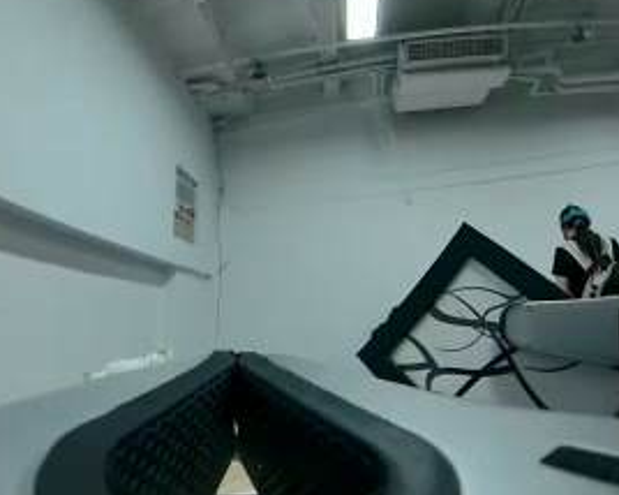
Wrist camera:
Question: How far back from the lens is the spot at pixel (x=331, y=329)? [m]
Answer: 3.035 m or so.

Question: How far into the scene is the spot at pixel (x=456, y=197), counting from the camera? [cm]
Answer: Roughly 317.9 cm.

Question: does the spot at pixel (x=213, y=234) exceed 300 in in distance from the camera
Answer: No.

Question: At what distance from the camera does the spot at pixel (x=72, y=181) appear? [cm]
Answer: Approximately 127.6 cm.

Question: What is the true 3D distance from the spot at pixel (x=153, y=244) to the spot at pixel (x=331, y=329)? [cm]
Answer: Best guess: 168.7 cm.

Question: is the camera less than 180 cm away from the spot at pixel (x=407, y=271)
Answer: No.

